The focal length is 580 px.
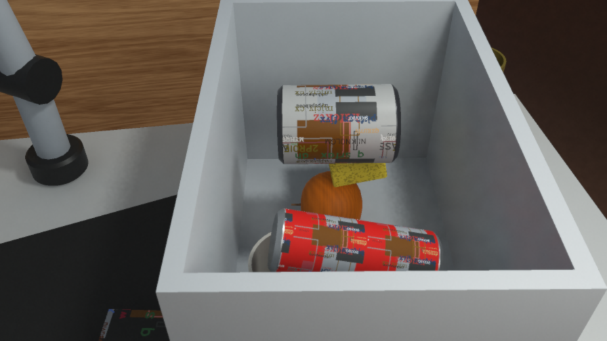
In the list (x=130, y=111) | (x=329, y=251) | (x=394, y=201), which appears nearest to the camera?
(x=329, y=251)

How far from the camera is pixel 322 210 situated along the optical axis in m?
0.601

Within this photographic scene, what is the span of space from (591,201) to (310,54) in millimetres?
382

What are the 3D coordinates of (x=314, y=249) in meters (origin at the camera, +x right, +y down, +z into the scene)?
(0.008, 0.060, 0.437)

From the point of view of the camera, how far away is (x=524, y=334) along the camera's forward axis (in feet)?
1.194

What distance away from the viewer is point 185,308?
342 mm

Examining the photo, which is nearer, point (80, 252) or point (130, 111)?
point (80, 252)

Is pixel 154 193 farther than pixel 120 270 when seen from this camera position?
Yes

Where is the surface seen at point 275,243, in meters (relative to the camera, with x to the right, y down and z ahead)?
(-0.021, 0.056, 0.437)

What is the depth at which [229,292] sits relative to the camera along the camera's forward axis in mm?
332

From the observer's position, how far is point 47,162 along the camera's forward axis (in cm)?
70.1

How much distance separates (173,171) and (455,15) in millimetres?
390

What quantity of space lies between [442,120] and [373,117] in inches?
7.34

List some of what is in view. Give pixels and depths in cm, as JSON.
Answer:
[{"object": "can", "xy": [338, 124], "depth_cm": 50.6}]

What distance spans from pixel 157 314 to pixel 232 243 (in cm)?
9.7

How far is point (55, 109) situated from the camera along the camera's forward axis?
0.681 metres

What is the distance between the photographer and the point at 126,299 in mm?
591

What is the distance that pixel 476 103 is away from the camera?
533 millimetres
